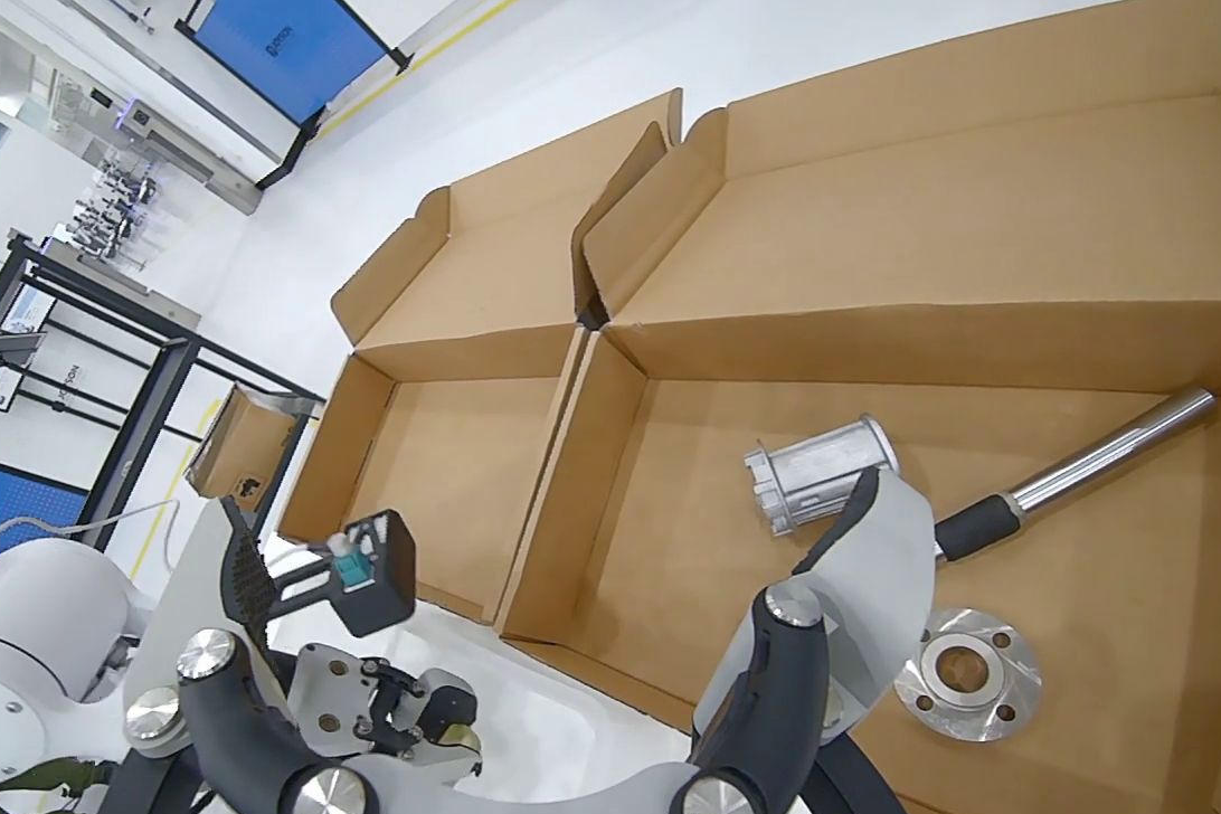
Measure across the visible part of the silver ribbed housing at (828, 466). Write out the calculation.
Real span ≈ 6.7 cm
Edge pixels: (756, 499), (889, 440)
Apparent span = √((889 - 756)² + (499 - 440)²) = 145 px
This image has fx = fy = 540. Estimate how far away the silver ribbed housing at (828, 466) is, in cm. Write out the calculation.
Distance from the camera = focal length × real span / apparent span = 540 × 6.7 / 145 = 25.0 cm
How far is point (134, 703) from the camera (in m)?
0.077
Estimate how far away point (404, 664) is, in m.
0.452
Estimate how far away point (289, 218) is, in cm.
349.1
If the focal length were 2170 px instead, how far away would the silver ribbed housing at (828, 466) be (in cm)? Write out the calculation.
Distance from the camera = focal length × real span / apparent span = 2170 × 6.7 / 145 = 100.3 cm
